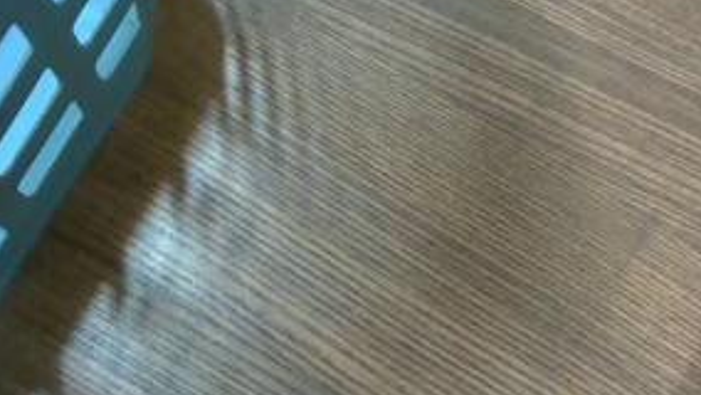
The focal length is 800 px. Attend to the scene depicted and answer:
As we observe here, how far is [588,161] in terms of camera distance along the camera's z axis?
0.857ft

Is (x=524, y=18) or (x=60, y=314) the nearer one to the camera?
(x=60, y=314)

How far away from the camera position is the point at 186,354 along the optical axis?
0.812 ft

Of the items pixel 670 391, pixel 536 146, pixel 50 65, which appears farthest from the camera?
pixel 536 146

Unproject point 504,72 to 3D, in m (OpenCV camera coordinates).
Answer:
(0.052, -0.042, 0.270)

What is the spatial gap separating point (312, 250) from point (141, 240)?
0.05 meters

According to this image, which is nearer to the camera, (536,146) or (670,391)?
(670,391)

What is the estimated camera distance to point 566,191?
259mm

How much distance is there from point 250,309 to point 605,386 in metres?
0.11

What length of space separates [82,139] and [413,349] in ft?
0.38

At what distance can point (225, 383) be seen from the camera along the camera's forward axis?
24.5cm

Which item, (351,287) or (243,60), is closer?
(351,287)

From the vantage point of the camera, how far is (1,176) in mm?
191

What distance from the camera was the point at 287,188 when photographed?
0.857 ft

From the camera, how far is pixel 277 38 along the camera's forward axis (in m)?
0.28

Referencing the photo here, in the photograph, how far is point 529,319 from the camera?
0.812 feet

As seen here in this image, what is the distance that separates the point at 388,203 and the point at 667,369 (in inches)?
4.00

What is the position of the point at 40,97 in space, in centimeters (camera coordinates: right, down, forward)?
(-7.2, -2.3, 19.1)

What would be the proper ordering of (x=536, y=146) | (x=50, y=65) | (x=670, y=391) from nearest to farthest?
(x=50, y=65)
(x=670, y=391)
(x=536, y=146)

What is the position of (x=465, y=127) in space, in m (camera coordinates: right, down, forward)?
(0.038, -0.023, 0.266)

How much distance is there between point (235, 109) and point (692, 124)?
0.15m

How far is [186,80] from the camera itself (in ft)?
0.89

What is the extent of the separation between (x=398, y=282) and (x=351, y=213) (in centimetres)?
2.7
